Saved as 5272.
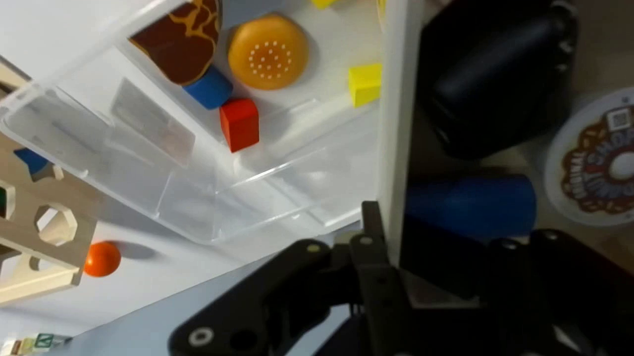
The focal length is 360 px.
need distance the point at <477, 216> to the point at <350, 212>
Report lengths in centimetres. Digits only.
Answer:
37
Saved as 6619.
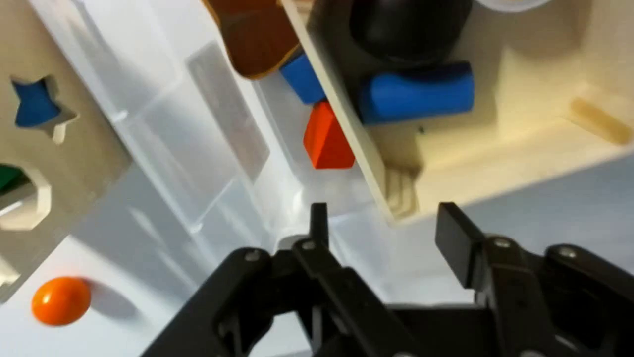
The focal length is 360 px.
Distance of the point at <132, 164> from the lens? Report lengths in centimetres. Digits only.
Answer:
30
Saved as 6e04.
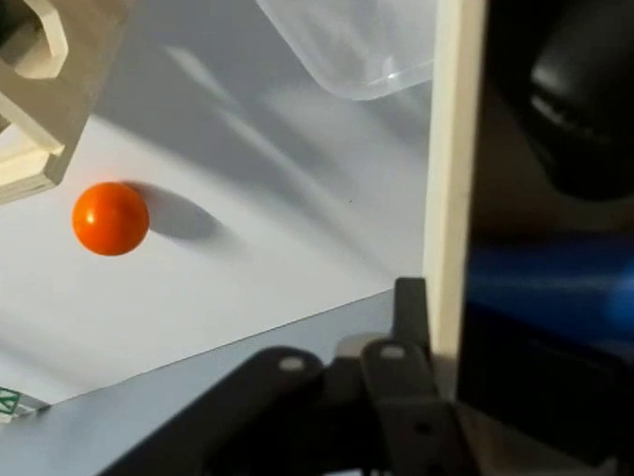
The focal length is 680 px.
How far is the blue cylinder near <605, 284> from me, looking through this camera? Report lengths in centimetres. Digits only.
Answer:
16
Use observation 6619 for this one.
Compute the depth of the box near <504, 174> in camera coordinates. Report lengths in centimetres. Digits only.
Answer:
23
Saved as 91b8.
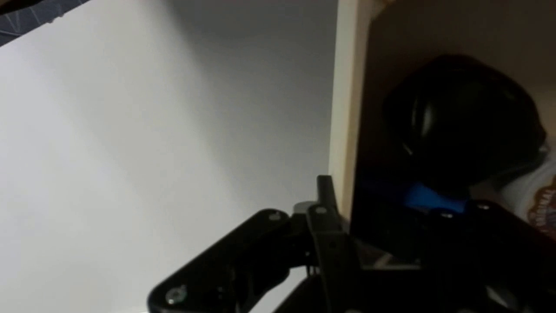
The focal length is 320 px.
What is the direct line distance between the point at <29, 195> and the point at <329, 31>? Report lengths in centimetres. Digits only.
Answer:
30
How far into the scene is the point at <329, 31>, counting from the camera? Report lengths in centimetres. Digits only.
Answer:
23
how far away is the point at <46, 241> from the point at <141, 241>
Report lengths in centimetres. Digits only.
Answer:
10
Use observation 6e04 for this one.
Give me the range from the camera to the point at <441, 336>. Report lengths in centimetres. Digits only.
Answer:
13
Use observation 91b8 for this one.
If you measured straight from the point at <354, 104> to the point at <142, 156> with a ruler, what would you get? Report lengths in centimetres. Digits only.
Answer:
22
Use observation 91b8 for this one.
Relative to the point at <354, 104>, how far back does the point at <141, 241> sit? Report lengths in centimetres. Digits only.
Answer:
19
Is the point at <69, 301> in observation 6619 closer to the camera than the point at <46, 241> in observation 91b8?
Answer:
no
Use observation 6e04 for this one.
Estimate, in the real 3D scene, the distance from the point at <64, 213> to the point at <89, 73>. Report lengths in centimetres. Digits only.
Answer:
26
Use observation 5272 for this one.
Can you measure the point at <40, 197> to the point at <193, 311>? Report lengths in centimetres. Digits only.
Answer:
41
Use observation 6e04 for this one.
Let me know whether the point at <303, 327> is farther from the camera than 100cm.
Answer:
no
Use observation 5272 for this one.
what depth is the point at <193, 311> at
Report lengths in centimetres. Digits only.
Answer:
66
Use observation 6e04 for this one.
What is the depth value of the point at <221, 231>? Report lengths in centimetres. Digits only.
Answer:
50
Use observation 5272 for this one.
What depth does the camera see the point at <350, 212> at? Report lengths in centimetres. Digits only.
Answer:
52
